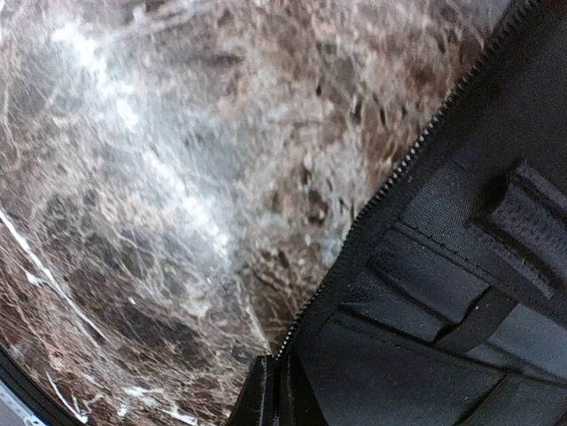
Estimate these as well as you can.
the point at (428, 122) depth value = 7 centimetres
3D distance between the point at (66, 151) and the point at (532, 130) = 15 centimetres
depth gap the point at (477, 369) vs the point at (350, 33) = 3 centimetres
